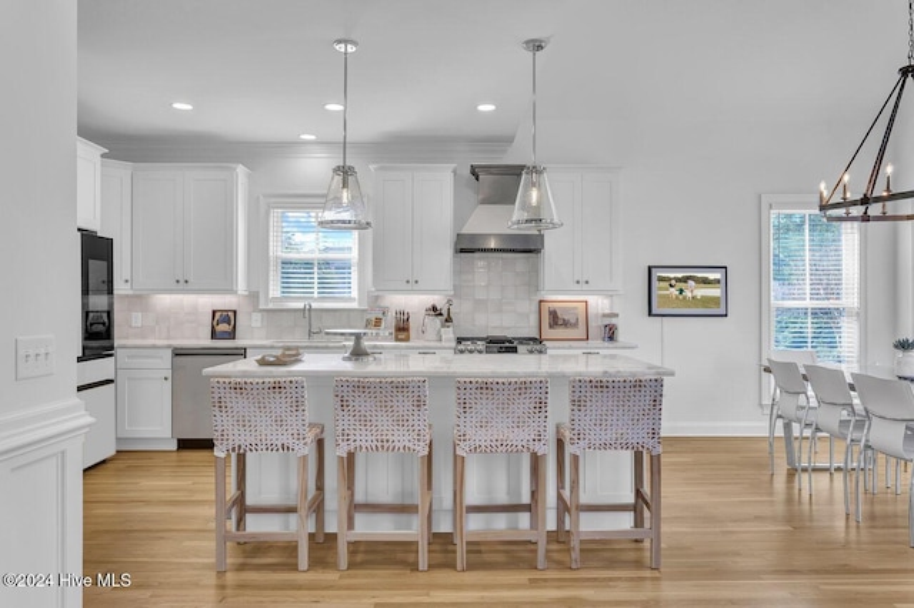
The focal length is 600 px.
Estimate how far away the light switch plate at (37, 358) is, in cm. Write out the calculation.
Opposite edges: (35, 335), (35, 378)
True size ≈ 12.0 cm
Size in the image = 378 − 335 = 43 px
Distance = focal length × true size / size in the image = 600 × 12.0 / 43 = 167.4 cm
